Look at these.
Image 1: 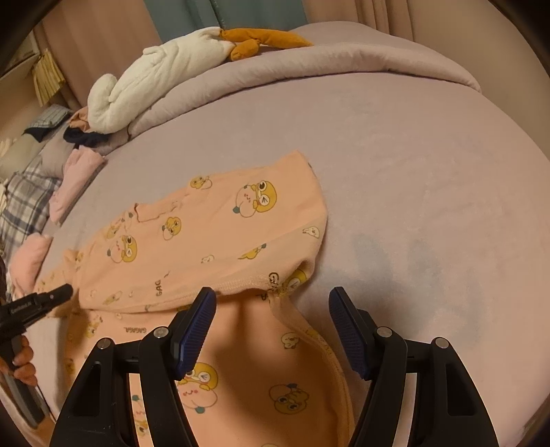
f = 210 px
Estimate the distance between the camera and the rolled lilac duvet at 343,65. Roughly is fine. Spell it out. thirty-five centimetres
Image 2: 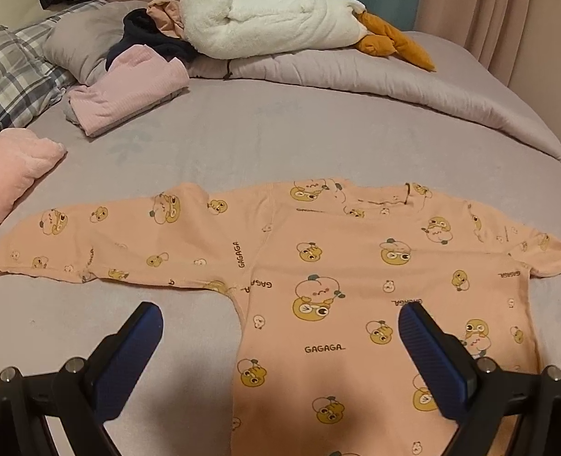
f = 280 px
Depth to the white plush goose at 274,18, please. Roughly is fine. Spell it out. fifty centimetres
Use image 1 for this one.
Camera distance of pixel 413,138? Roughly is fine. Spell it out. twenty-one centimetres
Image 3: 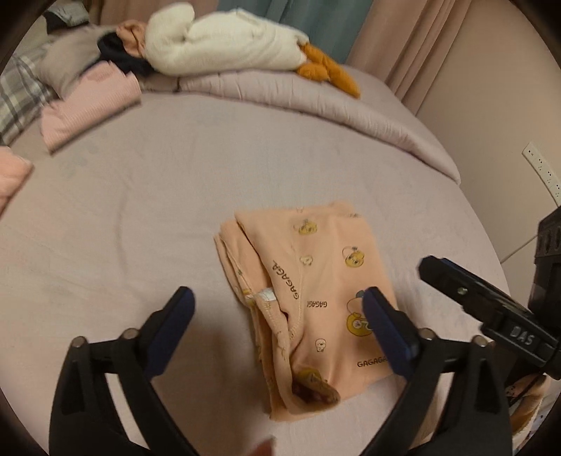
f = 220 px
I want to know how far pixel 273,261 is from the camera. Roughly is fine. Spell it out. nineteen centimetres
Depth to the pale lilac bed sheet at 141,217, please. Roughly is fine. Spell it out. twenty-one centimetres
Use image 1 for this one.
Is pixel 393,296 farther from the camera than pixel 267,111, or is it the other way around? pixel 267,111
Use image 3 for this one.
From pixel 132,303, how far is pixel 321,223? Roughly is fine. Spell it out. twenty-two centimetres
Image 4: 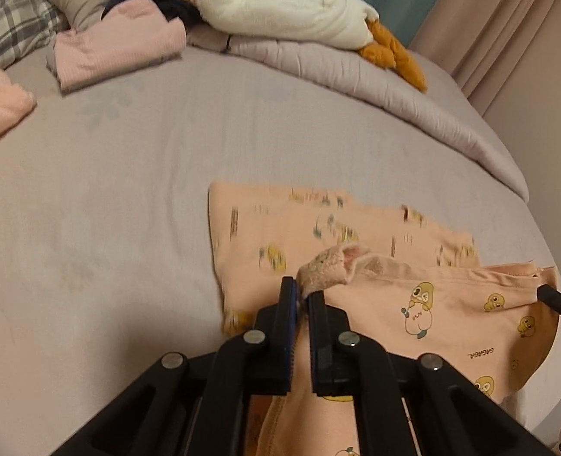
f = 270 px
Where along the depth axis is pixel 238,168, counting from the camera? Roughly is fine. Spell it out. twenty-nine centimetres
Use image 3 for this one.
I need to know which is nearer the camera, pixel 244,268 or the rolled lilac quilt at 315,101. pixel 244,268
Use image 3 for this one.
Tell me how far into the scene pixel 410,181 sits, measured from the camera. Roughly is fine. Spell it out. forty-eight centimetres
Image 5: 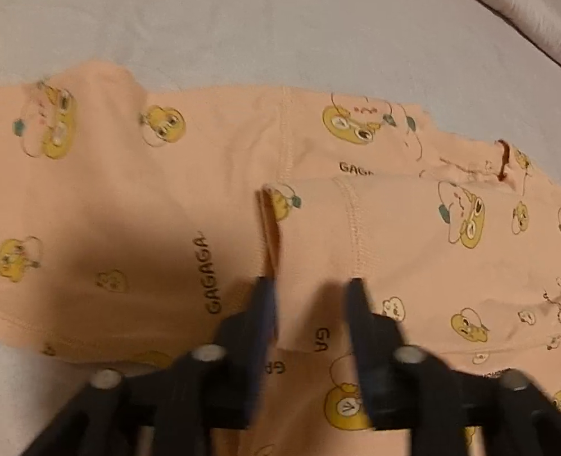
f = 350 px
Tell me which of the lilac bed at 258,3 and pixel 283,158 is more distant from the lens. the lilac bed at 258,3
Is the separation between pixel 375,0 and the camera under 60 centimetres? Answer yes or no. yes
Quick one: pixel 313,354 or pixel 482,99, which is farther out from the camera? pixel 482,99
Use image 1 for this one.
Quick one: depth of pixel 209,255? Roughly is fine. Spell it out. eighteen centimetres
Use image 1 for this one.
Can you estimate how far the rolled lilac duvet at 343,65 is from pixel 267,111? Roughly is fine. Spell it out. twenty-five centimetres
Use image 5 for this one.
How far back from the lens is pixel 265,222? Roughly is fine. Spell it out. fifteen centimetres
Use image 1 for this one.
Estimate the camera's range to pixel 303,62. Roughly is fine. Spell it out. thirty-six centimetres
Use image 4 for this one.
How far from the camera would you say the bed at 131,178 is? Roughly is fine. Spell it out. twenty-three centimetres
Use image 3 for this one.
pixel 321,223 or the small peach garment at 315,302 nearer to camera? the small peach garment at 315,302
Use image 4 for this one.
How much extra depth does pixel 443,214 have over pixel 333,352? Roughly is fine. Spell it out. thirty centimetres
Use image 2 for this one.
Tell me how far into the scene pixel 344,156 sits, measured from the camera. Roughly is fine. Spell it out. forty-one centimetres
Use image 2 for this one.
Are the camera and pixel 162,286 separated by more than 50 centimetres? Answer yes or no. no
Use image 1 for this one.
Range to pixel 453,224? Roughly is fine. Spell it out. fourteen centimetres
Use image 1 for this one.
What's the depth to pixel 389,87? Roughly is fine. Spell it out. thirty centimetres
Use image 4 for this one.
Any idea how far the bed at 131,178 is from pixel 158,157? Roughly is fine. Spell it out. four centimetres
